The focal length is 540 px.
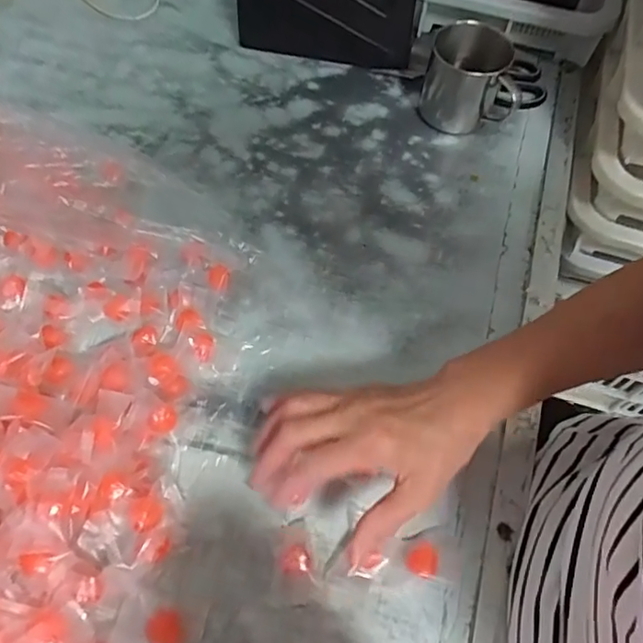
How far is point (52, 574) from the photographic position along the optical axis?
0.327 m

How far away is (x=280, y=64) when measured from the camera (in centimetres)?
62.0

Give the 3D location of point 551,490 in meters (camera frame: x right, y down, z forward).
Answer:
(0.159, 0.117, 0.376)

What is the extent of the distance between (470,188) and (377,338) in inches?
7.98

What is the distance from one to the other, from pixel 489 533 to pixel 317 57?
0.537m

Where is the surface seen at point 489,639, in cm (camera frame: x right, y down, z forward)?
(10.8, 20.3, 34.8)

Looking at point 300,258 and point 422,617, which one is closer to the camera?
point 422,617

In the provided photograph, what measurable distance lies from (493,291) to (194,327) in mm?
266

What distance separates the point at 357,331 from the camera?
45.7 cm

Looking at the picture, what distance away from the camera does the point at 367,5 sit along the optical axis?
571 mm

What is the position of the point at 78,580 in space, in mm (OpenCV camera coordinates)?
(-149, 159, 332)

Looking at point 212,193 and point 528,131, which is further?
point 528,131

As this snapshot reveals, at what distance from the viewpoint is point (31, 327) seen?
0.405 meters

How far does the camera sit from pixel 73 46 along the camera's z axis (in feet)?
2.055

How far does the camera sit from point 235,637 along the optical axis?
0.343m

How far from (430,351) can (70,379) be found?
28.9cm

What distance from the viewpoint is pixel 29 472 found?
343 millimetres

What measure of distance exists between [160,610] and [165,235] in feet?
0.939

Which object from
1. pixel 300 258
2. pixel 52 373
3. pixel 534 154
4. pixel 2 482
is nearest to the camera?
pixel 2 482

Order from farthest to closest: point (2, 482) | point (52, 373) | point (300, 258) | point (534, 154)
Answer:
point (534, 154) → point (300, 258) → point (52, 373) → point (2, 482)

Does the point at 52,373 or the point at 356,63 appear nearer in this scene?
the point at 52,373

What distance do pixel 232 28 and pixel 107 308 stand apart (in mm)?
399

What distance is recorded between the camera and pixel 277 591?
1.151ft
